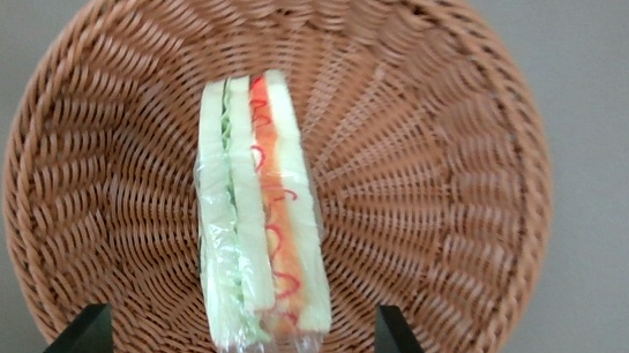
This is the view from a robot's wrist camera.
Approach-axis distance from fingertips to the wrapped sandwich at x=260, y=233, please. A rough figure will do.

3 cm more.

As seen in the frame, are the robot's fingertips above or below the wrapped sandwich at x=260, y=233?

The robot's fingertips appear below the wrapped sandwich at x=260, y=233 in the frame.

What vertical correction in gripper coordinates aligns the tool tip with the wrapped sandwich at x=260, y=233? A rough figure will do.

Move 2 cm up.

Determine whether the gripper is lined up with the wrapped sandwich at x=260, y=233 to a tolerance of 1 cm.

no

